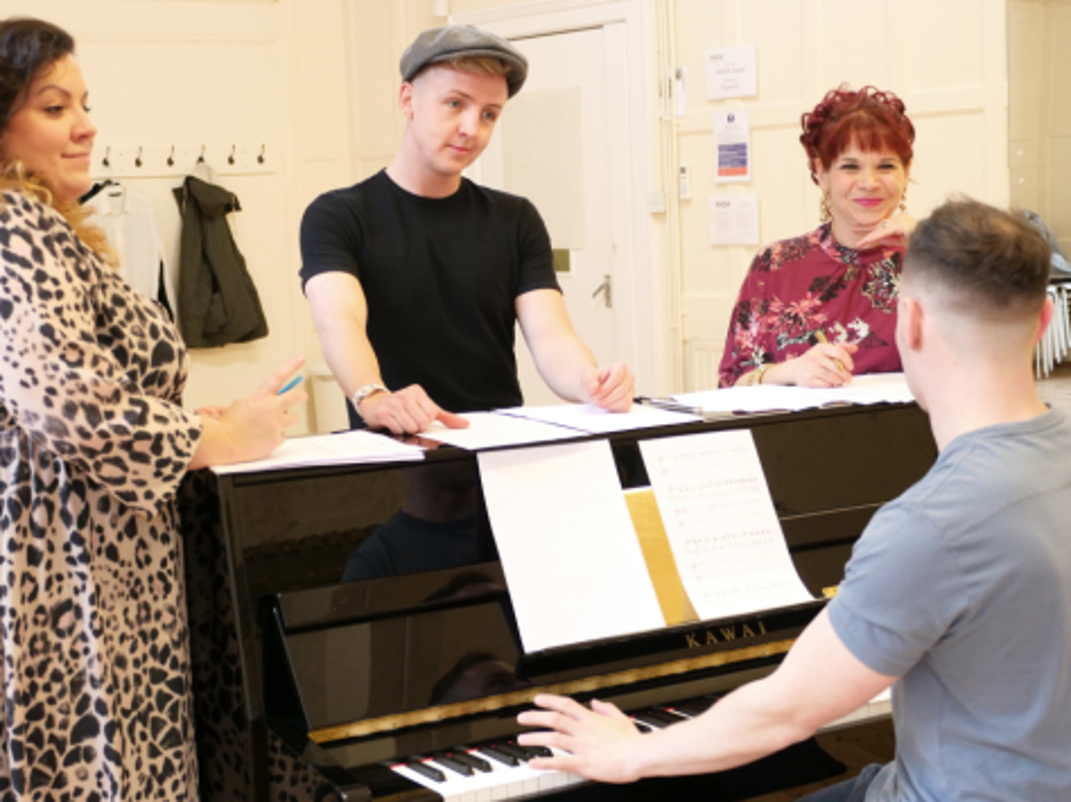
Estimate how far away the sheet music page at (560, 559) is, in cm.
182.4
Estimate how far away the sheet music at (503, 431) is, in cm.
193.2
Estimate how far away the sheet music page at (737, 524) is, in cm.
194.3
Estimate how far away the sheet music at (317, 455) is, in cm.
181.2
